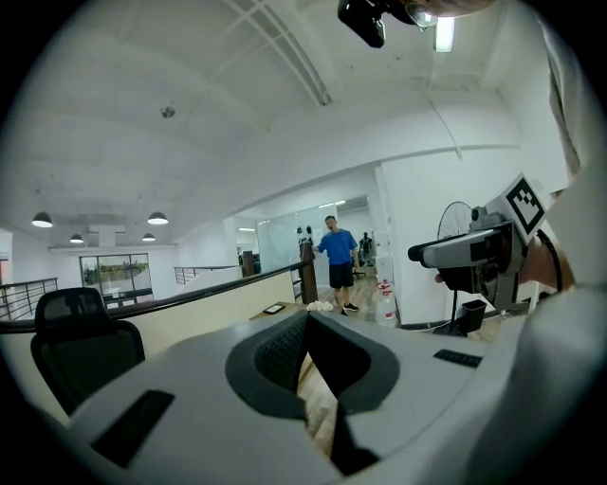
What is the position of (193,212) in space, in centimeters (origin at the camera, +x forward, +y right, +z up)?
(365.0, -340.6, 83.2)

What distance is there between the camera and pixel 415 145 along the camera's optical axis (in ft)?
4.28

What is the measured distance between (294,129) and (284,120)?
383 millimetres

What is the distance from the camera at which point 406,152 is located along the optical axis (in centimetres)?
136.9

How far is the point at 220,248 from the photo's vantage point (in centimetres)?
342.3

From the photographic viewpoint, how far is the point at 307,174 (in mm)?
1967

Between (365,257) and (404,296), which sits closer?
(404,296)

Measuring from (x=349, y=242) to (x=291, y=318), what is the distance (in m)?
2.54

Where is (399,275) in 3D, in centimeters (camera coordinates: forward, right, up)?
(153.9, 115.3, -43.2)

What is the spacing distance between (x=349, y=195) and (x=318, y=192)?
854mm

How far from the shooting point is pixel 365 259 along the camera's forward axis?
409.9 cm

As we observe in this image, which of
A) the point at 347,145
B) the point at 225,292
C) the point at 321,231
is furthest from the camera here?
the point at 321,231

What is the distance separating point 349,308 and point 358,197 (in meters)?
2.60

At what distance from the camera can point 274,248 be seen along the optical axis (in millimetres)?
4645

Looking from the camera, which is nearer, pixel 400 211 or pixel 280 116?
pixel 400 211

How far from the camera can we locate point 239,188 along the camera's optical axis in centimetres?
265.4

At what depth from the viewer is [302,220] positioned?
166.09 inches

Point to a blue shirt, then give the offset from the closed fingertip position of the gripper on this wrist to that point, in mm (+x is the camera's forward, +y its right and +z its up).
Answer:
[337,249], offset (2364, 551, -116)
